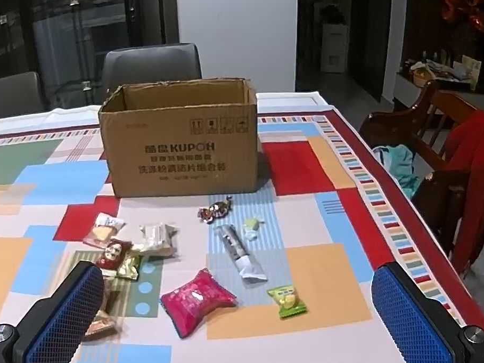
Does the cardboard box at x=172, y=138 exceed the width that fits between gripper fingers opened to 60 cm? Return a boolean. Answer: false
What horizontal direction, left or right, takes the cardboard box at x=172, y=138 to the red garment at x=474, y=146 in this picture? Answer: right
Relative position in the image: is the red garment at x=474, y=146 right or left of the small green packet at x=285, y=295? Answer: right
Relative to the photo, should the small green packet be pushed down or up so it arrives at the red garment at x=474, y=146? Answer: up
To head to the cardboard box at x=172, y=138, should the small green packet move down or up in the image? Answer: up
to bring the small green packet to the red garment at x=474, y=146, closer to camera or farther from camera? Answer: farther
